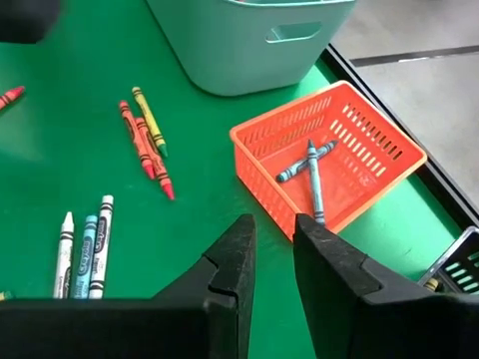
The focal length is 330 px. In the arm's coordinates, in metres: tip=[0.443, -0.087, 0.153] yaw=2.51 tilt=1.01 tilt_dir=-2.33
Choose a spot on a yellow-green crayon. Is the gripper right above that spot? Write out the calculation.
Yellow-green crayon: at (159, 141)
Where the gripper would land: (224, 327)
Offset right in the image ≈ -0.069 m
Offset up in the image ≈ 0.152 m
Image right, in the arm's axes = (cos(yaw), sin(yaw)) = (cos(2.51), sin(2.51)) = (-0.807, 0.590)
Image up, in the arm's axes = (-sin(yaw), cos(yaw)) = (-0.590, -0.807)
Move = offset right * image right + offset up * image up = -0.069 * (-0.807, 0.590) + 0.152 * (-0.590, -0.807) = (-0.034, -0.163) m
Target = tip + move = (0.443, -0.087) + (-0.034, -0.163) = (0.409, -0.250) m
Distance to move = sqrt((-0.034)^2 + (-0.163)^2) = 0.167 m
Lined up (within 0.02 m)? 0.167 >= 0.02, so no
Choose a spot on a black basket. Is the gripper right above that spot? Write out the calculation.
Black basket: at (474, 269)
Where the gripper would land: (224, 327)
Offset right in the image ≈ 0.208 m
Offset up in the image ≈ 0.047 m
Image right, in the arm's axes = (cos(yaw), sin(yaw)) = (cos(2.51), sin(2.51)) = (-0.807, 0.590)
Image up, in the arm's axes = (-sin(yaw), cos(yaw)) = (-0.590, -0.807)
Move = offset right * image right + offset up * image up = 0.208 * (-0.807, 0.590) + 0.047 * (-0.590, -0.807) = (-0.196, 0.085) m
Target = tip + move = (0.443, -0.087) + (-0.196, 0.085) = (0.247, -0.002) m
Distance to move = sqrt((-0.196)^2 + 0.085^2) = 0.214 m
Lined up (within 0.02 m)? 0.214 >= 0.02, so no
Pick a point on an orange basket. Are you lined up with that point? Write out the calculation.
Orange basket: at (376, 156)
Where the gripper would land: (224, 327)
Offset right in the image ≈ 0.145 m
Offset up in the image ≈ 0.161 m
Image right, in the arm's axes = (cos(yaw), sin(yaw)) = (cos(2.51), sin(2.51)) = (-0.807, 0.590)
Image up, in the arm's axes = (-sin(yaw), cos(yaw)) = (-0.590, -0.807)
Move = offset right * image right + offset up * image up = 0.145 * (-0.807, 0.590) + 0.161 * (-0.590, -0.807) = (-0.212, -0.044) m
Target = tip + move = (0.443, -0.087) + (-0.212, -0.044) = (0.231, -0.131) m
Distance to move = sqrt((-0.212)^2 + (-0.044)^2) = 0.217 m
Lined up (within 0.02 m)? 0.217 >= 0.02, so no
